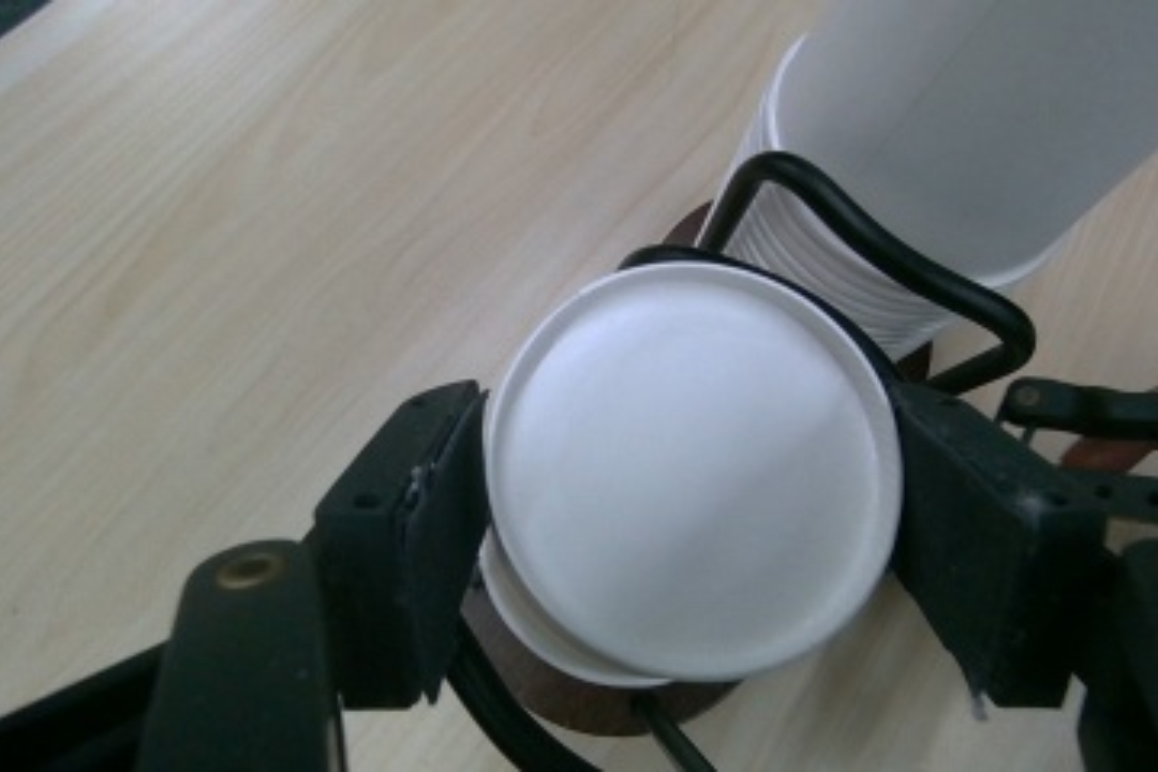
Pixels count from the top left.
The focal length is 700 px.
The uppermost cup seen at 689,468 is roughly 52 mm across.
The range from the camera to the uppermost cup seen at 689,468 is 88 mm.
